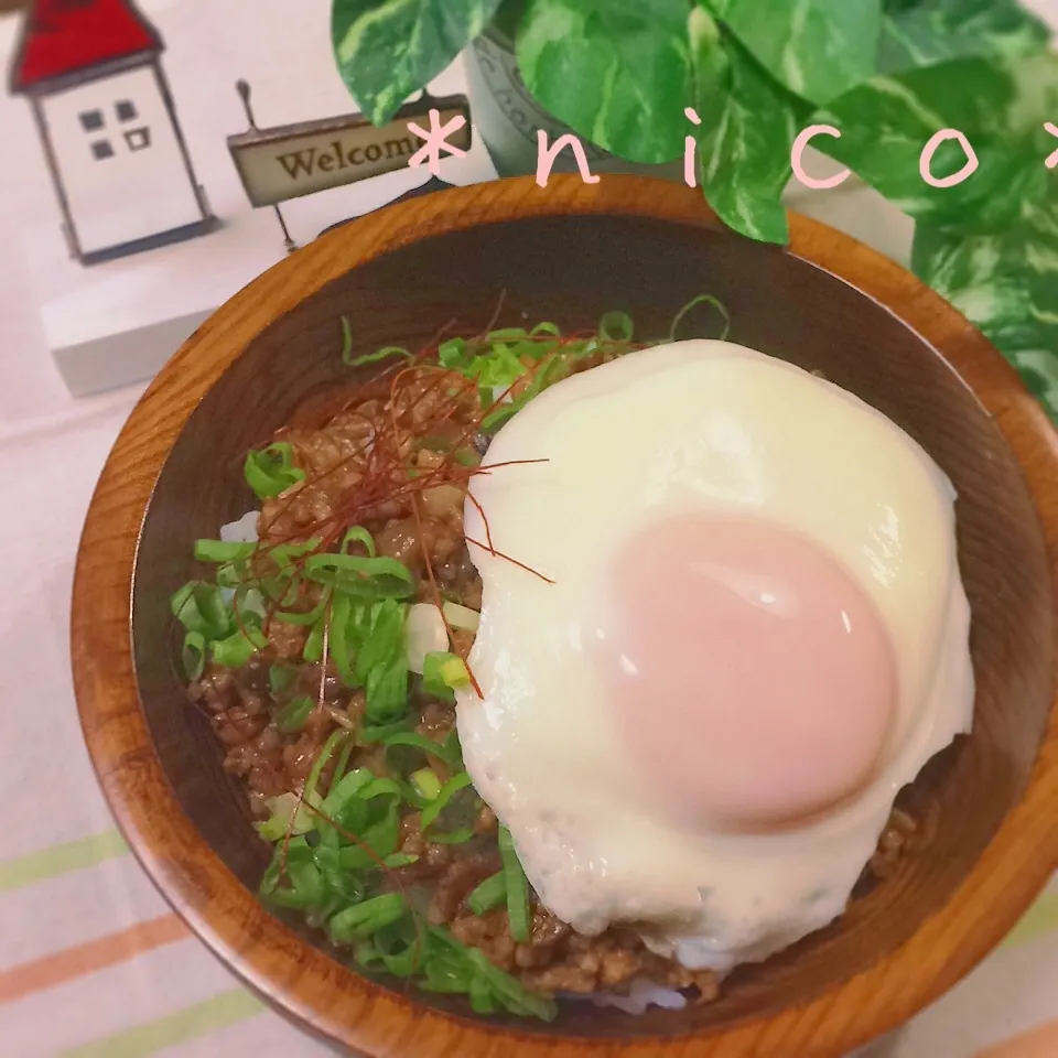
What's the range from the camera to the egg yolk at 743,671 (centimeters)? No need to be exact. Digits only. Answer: 26
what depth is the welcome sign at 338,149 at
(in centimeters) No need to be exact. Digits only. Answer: 32
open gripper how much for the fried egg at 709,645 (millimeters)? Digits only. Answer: 80
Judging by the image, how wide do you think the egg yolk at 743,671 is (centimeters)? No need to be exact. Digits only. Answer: 5
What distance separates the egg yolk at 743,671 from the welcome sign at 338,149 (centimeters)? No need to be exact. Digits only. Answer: 14
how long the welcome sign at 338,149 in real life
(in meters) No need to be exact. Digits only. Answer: 0.05
